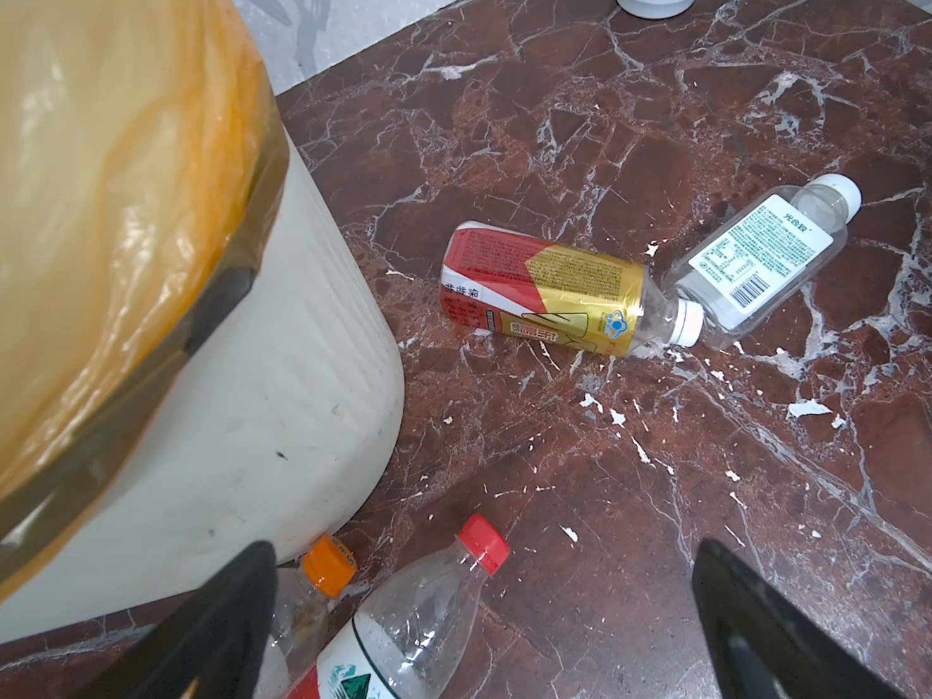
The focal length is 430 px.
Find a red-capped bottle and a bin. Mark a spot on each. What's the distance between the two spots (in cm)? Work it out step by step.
Red-capped bottle: at (424, 609), depth ≈ 24.2 cm
Bin: at (272, 419), depth ≈ 16.2 cm
Difference across the image ≈ 12.7 cm
Depth difference = 24.2 − 16.2 = 8.0 cm
Straight-line distance = √(difference across the image² + depth difference²) = √(12.7² + 8.0²) = 15.0 cm
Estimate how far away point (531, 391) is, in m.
0.330
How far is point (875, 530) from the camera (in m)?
0.272
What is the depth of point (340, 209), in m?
0.418
